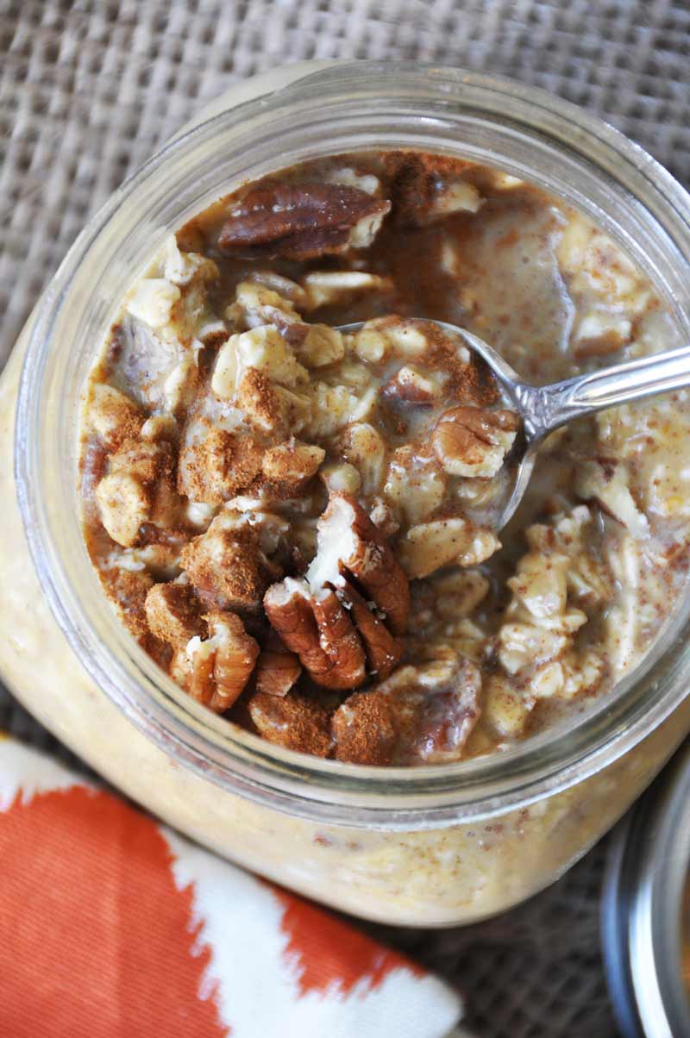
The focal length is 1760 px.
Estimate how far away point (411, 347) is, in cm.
22.9
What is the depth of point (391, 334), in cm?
23.0
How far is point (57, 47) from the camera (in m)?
0.29
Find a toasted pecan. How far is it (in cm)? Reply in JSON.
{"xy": [303, 220], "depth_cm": 23.1}
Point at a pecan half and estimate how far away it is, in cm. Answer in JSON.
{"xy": [339, 602], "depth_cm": 22.0}
